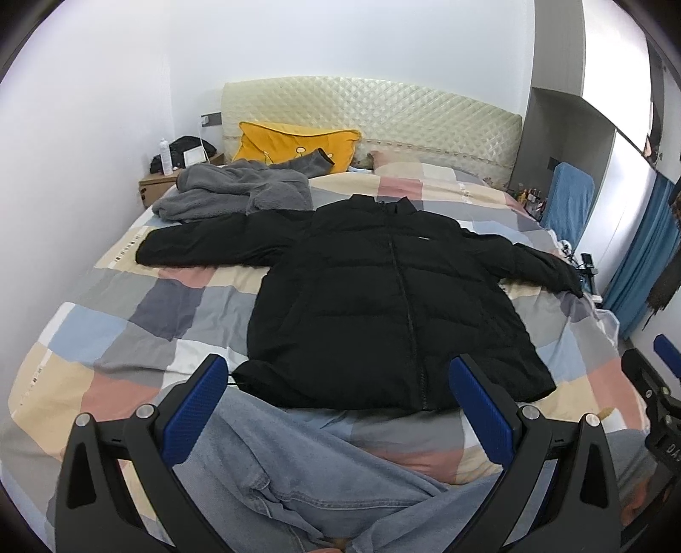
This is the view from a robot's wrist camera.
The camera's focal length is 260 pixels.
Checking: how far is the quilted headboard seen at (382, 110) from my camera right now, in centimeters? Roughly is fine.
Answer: 113 centimeters
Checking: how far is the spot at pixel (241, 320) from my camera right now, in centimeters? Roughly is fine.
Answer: 47 centimeters
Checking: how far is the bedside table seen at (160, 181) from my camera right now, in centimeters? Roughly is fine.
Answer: 111 centimeters
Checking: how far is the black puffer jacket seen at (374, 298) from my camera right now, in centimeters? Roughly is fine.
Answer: 46 centimeters
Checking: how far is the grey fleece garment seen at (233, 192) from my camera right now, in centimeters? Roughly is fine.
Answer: 80 centimeters
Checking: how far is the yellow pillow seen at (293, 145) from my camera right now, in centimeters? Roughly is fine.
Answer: 115 centimeters
